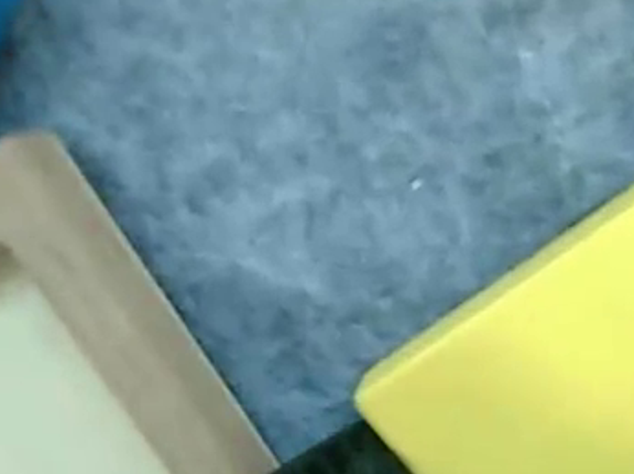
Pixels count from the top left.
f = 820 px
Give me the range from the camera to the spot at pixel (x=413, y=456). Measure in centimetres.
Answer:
about 10.4cm
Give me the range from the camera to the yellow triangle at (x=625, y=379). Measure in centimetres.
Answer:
about 9.5cm
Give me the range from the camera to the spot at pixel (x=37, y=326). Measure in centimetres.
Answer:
about 12.1cm
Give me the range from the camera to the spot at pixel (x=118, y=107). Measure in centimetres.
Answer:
about 11.3cm
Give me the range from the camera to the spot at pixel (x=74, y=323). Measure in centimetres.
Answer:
about 11.1cm
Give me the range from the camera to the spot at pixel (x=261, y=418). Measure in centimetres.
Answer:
about 11.9cm
